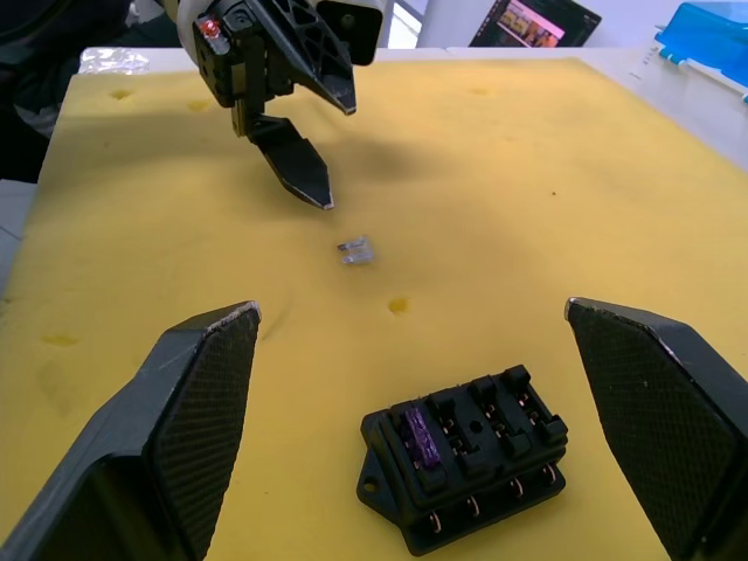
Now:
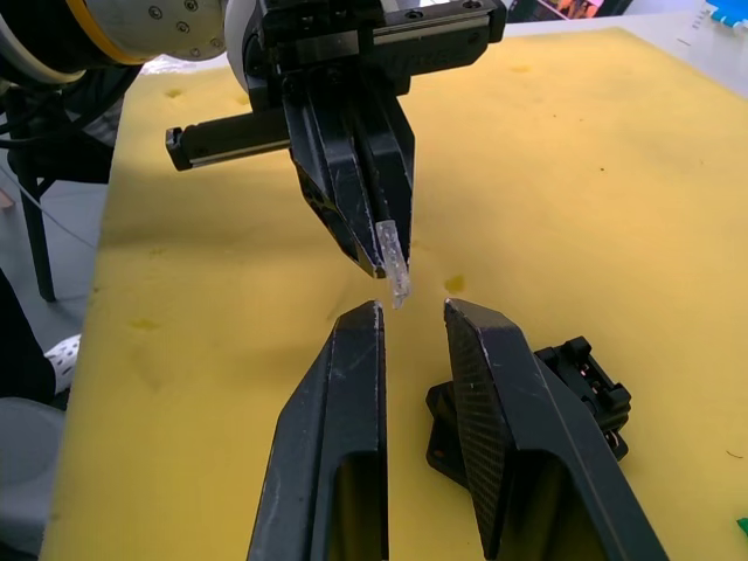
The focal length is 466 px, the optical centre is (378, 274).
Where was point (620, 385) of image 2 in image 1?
[557, 417]
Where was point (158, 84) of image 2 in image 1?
[104, 84]
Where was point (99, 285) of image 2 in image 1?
[12, 296]
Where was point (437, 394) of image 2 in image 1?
[372, 422]
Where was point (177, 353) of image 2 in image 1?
[92, 373]
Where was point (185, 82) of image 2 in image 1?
[134, 84]
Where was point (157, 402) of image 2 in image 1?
[63, 428]
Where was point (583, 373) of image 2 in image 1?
[522, 403]
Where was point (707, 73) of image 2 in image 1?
[656, 106]
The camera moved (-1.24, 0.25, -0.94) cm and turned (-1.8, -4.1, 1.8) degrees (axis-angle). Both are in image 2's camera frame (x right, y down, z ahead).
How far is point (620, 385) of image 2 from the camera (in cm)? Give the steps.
Match in image 1: (557, 417)
Lens distortion: small
Without the rotation = (557, 417) rotated by (1.8, 4.1, -1.8) degrees = (599, 399)
Disparity in x = 599 - 620 = -21 px
Pixels from centre = 599 - 378 = 221 px
Depth = (focal length × move right - pixels from centre × move ahead) / disparity = (466 × (-1.24) - 221 × (-0.94)) / (-21) = (-577.84 - (-207.74)) / (-21) = -370.1 / (-21) = 17.6 cm
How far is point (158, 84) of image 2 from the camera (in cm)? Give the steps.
Match in image 1: (104, 84)
Lens distortion: small
Without the rotation = (104, 84) rotated by (1.8, 4.1, -1.8) degrees = (138, 82)
Disparity in x = 138 - 158 = -20 px
Pixels from centre = 138 - 378 = -240 px
Depth = (focal length × move right - pixels from centre × move ahead) / disparity = (466 × (-1.24) - (-240) × (-0.94)) / (-20) = (-577.84 - 225.6) / (-20) = -803.44 / (-20) = 40.2 cm
